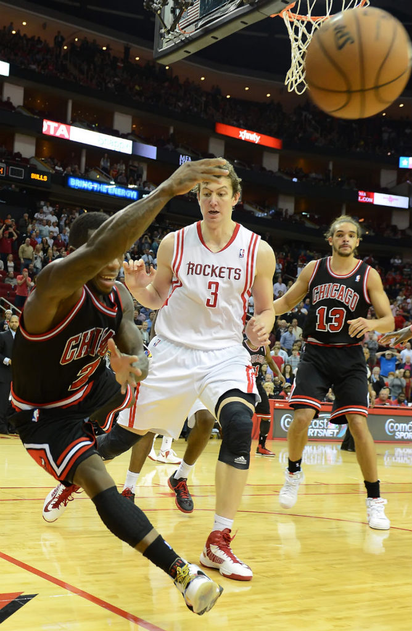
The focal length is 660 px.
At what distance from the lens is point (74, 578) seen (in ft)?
10.7

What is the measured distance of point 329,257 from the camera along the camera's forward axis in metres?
5.83

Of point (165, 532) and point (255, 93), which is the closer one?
point (165, 532)

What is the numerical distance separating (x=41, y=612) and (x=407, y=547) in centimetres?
276

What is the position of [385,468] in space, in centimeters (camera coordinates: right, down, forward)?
(275, 235, 1016)

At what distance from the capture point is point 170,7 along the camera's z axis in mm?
8945

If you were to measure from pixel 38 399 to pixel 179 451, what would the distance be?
762 centimetres

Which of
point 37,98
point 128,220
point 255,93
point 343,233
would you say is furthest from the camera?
point 255,93

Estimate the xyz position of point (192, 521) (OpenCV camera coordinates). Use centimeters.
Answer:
(-10, 151, 486)

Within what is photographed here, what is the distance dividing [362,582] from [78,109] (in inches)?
1185

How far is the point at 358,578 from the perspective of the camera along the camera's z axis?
3627mm

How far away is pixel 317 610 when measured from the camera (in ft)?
9.91

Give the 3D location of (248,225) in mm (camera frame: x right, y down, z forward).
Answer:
(1972, -4157, 30469)

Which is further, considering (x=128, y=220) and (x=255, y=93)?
(x=255, y=93)

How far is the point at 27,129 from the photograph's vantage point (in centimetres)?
2589

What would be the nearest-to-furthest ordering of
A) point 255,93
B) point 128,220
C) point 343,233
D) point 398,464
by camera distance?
point 128,220 < point 343,233 < point 398,464 < point 255,93

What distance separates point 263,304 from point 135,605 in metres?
2.02

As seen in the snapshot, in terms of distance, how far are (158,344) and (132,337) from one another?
3.97 feet

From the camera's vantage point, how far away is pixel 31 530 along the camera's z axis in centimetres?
425

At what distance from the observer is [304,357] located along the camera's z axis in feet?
18.5

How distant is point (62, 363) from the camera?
294 centimetres

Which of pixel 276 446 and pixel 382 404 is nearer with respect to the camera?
pixel 276 446

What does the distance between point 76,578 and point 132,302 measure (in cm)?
139
